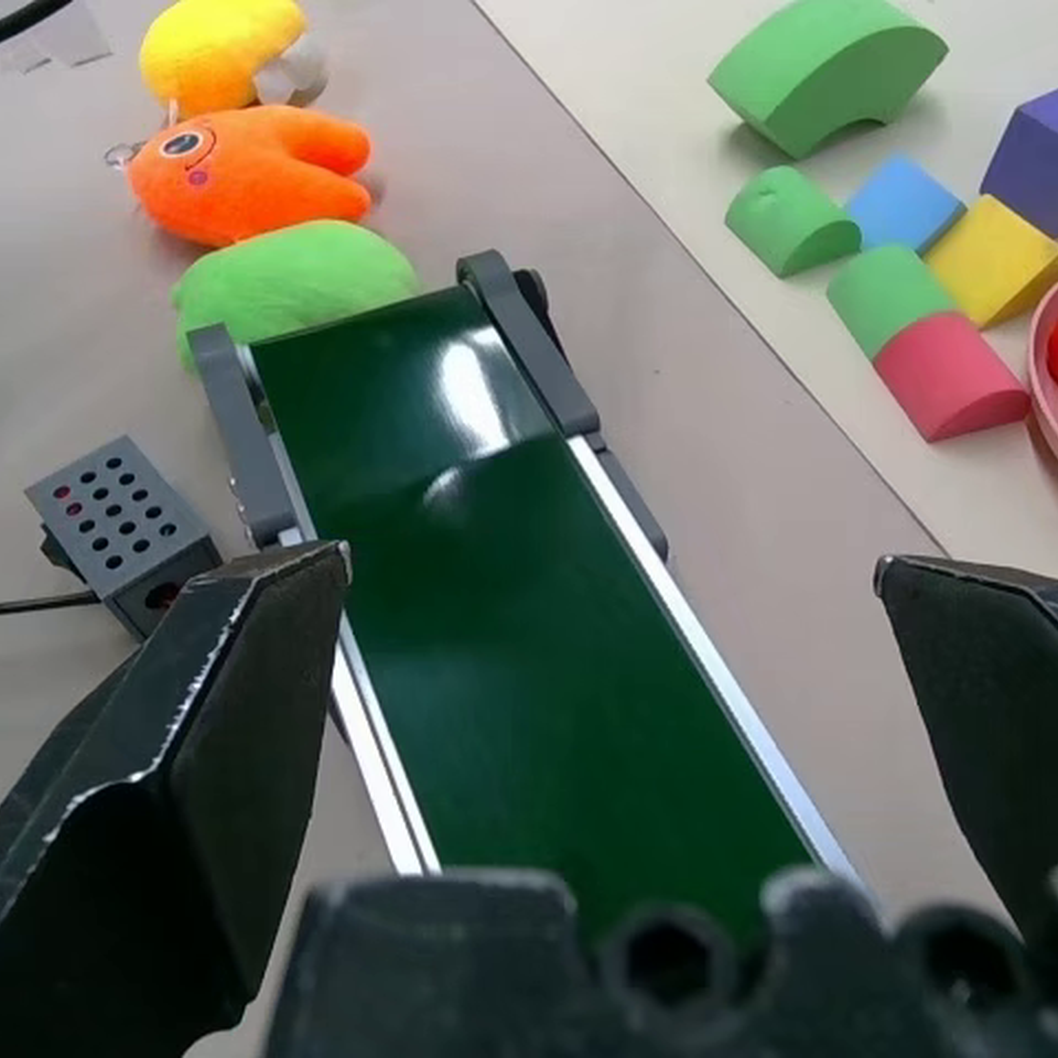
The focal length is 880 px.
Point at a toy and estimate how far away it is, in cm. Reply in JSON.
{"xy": [223, 177], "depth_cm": 38.4}
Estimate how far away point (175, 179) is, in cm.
38.5
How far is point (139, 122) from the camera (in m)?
0.476
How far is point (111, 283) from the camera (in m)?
0.400
